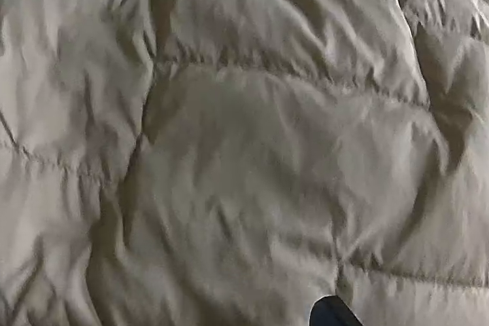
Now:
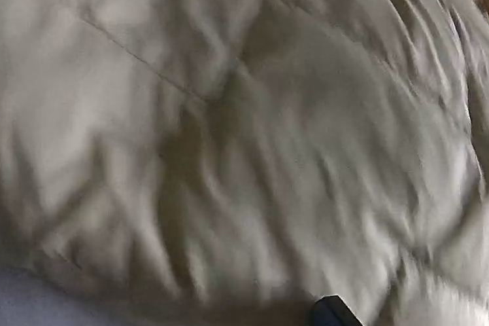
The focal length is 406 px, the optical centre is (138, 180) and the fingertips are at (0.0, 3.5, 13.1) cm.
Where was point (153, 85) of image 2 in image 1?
[78, 184]
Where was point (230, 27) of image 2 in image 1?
[131, 109]
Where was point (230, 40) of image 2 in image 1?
[133, 121]
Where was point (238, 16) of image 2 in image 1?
[138, 95]
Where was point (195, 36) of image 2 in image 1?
[104, 129]
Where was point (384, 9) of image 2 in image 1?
[280, 20]
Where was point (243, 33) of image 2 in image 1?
[141, 110]
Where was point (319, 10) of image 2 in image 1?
[210, 56]
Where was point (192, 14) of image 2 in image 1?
[98, 111]
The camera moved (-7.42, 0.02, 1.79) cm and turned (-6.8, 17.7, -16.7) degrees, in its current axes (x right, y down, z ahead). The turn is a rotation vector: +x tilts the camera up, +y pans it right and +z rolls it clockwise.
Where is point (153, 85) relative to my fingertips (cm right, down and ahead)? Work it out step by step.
Same point in image 1: (78, 184)
Lens distortion: small
Corrected for the turn = (78, 184) rotated by (6.8, -17.7, 16.7) degrees = (-51, 95)
Shift in x = -51 - 153 = -204 px
Pixels from centre = -51 - 138 = -189 px
Depth = (focal length * move right - pixels from centre * move ahead) / shift = (406 * (-7.42) - (-189) * 1.79) / (-204) = (-3012.52 - (-338.31)) / (-204) = -2674.21 / (-204) = 13.1 cm
Right of the camera = (x - centre x) * depth / focal length = (153 - 138) * 13.1 / 406 = 0.5 cm
Down from the camera = (y - centre y) * depth / focal length = (85 - 180) * 13.1 / 406 = -3.1 cm
Offset = (right, down, depth) - fingertips = (0.5, -3.1, 13.1) - (0.0, 3.5, 13.1) = (0.5, -6.6, 0.0) cm
Would closing now pinch that exact spot? no
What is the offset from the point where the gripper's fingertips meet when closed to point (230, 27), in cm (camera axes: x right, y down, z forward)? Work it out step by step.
Same point in image 1: (131, 109)
Lens distortion: significant, but it mostly cancels in the depth
Corrected for the turn = (131, 109) rotated by (6.8, -17.7, 16.7) degrees = (31, 36)
Shift in x = 31 - 230 = -199 px
Pixels from centre = 31 - 138 = -107 px
Depth = (focal length * move right - pixels from centre * move ahead) / shift = (406 * (-7.42) - (-107) * 1.79) / (-199) = (-3012.52 - (-191.53)) / (-199) = -2820.99 / (-199) = 14.2 cm
Right of the camera: about 3.5 cm
Down from the camera: about -5.7 cm
Offset = (right, down, depth) - fingertips = (3.5, -5.7, 14.2) - (0.0, 3.5, 13.1) = (3.5, -9.2, 1.1) cm
Would closing now pinch that exact spot? no
